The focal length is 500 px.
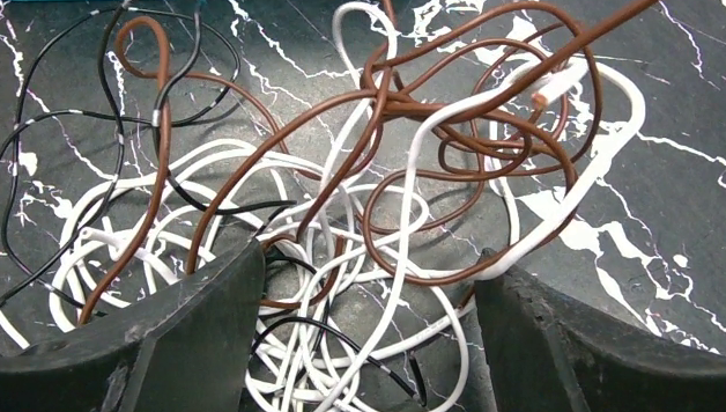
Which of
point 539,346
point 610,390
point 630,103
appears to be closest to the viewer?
point 610,390

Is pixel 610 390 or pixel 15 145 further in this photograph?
pixel 15 145

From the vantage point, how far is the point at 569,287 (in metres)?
0.161

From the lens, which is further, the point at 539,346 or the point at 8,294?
the point at 8,294

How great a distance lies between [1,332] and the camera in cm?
15.3

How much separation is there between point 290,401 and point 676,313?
12.6 centimetres

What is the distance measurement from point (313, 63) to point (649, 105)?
12.5 cm

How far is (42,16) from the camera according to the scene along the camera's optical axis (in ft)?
0.613

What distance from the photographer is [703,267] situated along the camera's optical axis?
6.46 inches

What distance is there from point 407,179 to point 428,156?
0.030 m

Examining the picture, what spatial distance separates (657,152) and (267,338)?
0.489 feet

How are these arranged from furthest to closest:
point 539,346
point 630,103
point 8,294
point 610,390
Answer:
1. point 630,103
2. point 8,294
3. point 539,346
4. point 610,390

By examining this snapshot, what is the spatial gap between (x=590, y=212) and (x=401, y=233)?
0.232ft

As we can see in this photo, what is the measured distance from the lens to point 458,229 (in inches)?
6.53

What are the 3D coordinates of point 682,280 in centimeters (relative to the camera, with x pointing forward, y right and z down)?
(16.3, 10.6, 2.5)

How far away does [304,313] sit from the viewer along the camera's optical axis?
0.152m

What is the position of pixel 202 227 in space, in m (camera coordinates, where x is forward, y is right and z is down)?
(0.145, -0.046, 0.006)

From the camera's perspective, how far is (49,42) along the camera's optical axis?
0.603 ft

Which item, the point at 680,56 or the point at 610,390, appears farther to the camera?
the point at 680,56

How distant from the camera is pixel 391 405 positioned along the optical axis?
5.87 inches

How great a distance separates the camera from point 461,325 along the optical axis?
0.156 metres

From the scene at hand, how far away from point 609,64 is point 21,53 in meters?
0.219

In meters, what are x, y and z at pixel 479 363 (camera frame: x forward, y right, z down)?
(0.153, 0.036, 0.049)
